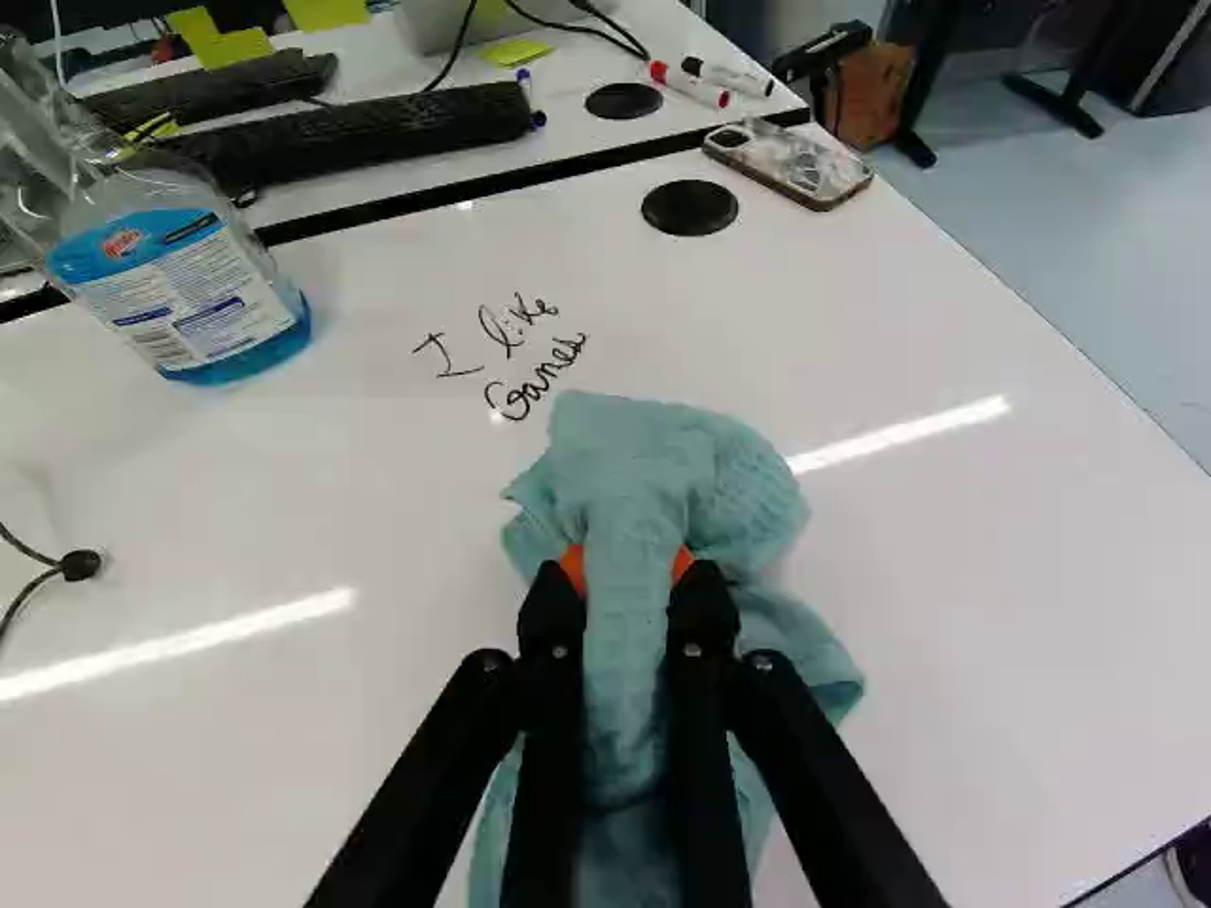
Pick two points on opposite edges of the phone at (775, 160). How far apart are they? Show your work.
True size ≈ 16.3 cm
Edges: (707, 137), (859, 189)
Size in pixels = √((859 - 707)² + (189 - 137)²) = 161 px
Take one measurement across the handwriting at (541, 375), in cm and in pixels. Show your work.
True size ≈ 8.2 cm
Edges: (494, 409), (583, 346)
Size in pixels = √((583 - 494)² + (409 - 346)²) = 109 px
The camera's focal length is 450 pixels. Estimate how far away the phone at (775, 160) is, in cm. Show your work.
Depth = focal length · true size / size in pixels = 450 · 16.3 / 161 = 45.6 cm
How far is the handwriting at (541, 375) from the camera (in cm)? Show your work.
Depth = focal length · true size / size in pixels = 450 · 8.2 / 109 = 33.9 cm
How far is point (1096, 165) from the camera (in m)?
1.795
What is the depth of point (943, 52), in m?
1.671
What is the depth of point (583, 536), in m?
0.157
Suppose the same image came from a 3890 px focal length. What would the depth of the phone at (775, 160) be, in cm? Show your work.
Depth = focal length · true size / size in pixels = 3890 · 16.3 / 161 = 393.8 cm
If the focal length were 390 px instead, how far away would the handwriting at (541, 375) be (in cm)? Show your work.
Depth = focal length · true size / size in pixels = 390 · 8.2 / 109 = 29.3 cm
